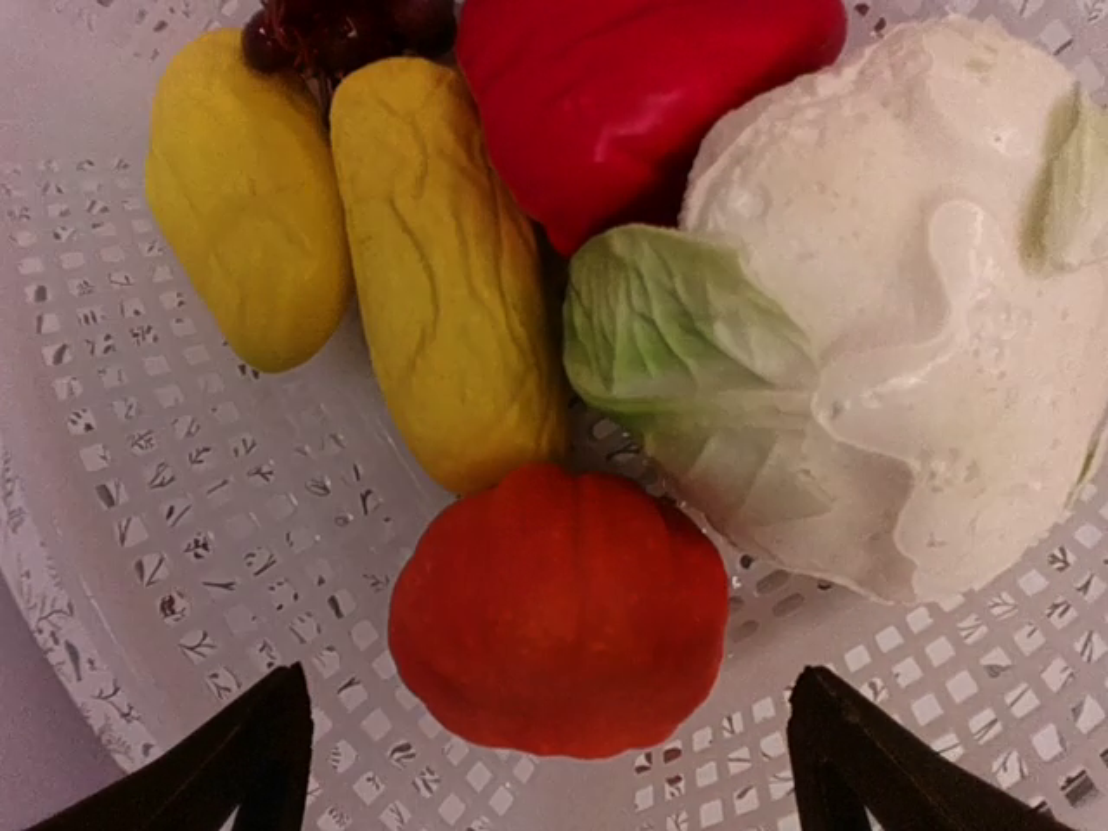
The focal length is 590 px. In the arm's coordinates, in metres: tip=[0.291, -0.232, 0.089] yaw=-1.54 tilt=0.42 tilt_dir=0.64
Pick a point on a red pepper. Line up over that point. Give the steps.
Red pepper: pixel (601, 94)
Where the gripper would land: (565, 675)
Offset right in the image: about 0.007 m
Offset up in the image: about 0.106 m
Image right, in the arm's axes = (cos(yaw), sin(yaw)) = (cos(-1.54), sin(-1.54)) = (0.031, -1.000)
Image up, in the arm's axes = (-sin(yaw), cos(yaw)) = (1.000, 0.031)
Move = offset right * image right + offset up * image up = 0.007 * (0.031, -1.000) + 0.106 * (1.000, 0.031) = (0.106, -0.004) m
Goal = tip + move = (0.291, -0.232) + (0.106, -0.004) = (0.397, -0.236) m
Distance to move = sqrt(0.106^2 + (-0.004)^2) = 0.106 m
Lined up before moving (within 0.02 m)? 0.106 >= 0.02, so no
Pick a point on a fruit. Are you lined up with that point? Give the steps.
Fruit: pixel (239, 172)
Where the gripper would land: (565, 675)
Offset right in the image: about -0.093 m
Offset up in the image: about 0.110 m
Image right, in the arm's axes = (cos(yaw), sin(yaw)) = (cos(-1.54), sin(-1.54)) = (0.031, -1.000)
Image up, in the arm's axes = (-sin(yaw), cos(yaw)) = (1.000, 0.031)
Move = offset right * image right + offset up * image up = -0.093 * (0.031, -1.000) + 0.110 * (1.000, 0.031) = (0.107, 0.096) m
Goal = tip + move = (0.291, -0.232) + (0.107, 0.096) = (0.398, -0.136) m
Distance to move = sqrt(0.107^2 + 0.096^2) = 0.144 m
Lined up (within 0.02 m)? 0.144 >= 0.02, so no
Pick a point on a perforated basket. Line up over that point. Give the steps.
Perforated basket: pixel (213, 520)
Where the gripper would land: (565, 675)
Offset right in the image: about -0.096 m
Offset up in the image: about 0.018 m
Image right, in the arm's axes = (cos(yaw), sin(yaw)) = (cos(-1.54), sin(-1.54)) = (0.031, -1.000)
Image up, in the arm's axes = (-sin(yaw), cos(yaw)) = (1.000, 0.031)
Move = offset right * image right + offset up * image up = -0.096 * (0.031, -1.000) + 0.018 * (1.000, 0.031) = (0.015, 0.097) m
Goal = tip + move = (0.291, -0.232) + (0.015, 0.097) = (0.306, -0.135) m
Distance to move = sqrt(0.015^2 + 0.097^2) = 0.098 m
Lined up before moving (within 0.02 m)? 0.098 >= 0.02, so no
